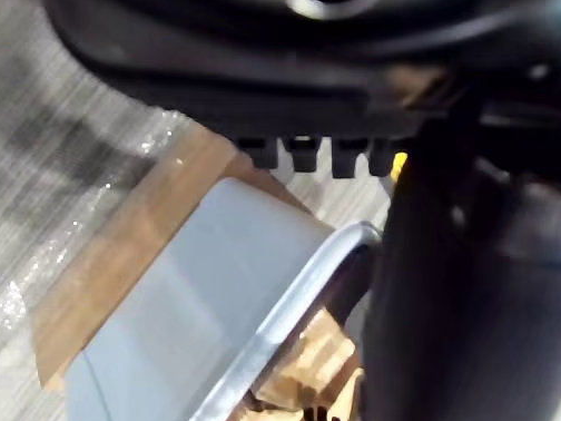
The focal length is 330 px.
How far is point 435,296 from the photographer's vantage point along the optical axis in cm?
5.1

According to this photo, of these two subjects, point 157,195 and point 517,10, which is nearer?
point 517,10

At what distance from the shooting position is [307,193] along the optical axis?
2.920 ft

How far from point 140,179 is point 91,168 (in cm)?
9.4

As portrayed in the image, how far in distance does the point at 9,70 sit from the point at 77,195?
9.49 inches

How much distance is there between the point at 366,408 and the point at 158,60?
3.05 inches

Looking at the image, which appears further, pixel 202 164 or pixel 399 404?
pixel 202 164

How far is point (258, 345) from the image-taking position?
39.1 cm

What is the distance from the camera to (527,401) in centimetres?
4.7

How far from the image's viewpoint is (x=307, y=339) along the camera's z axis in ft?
1.35

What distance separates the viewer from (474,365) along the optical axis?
48 mm

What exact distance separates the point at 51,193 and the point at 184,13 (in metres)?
0.77

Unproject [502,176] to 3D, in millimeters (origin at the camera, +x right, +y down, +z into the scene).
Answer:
(29, -4, 41)

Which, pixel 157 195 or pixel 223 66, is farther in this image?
pixel 157 195

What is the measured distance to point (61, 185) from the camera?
68.6cm

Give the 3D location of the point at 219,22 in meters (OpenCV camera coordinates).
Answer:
(-0.008, -0.025, 0.046)

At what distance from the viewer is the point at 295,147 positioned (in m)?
0.12

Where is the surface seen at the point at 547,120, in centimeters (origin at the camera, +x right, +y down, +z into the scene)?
(3.9, -1.3, 4.6)

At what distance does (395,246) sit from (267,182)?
531 millimetres

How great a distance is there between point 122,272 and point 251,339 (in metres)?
0.38

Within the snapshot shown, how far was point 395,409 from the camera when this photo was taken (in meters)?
0.06
